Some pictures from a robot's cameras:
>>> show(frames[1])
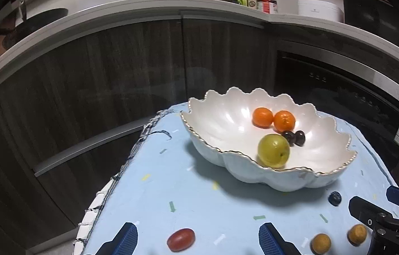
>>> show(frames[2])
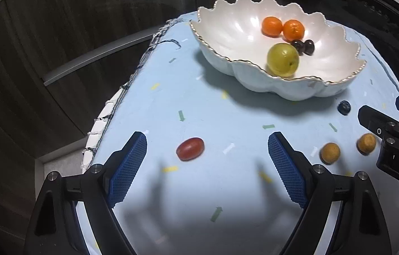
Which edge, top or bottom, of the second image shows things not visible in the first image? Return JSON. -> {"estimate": "bottom"}
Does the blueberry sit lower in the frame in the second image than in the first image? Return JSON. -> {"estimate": "no"}
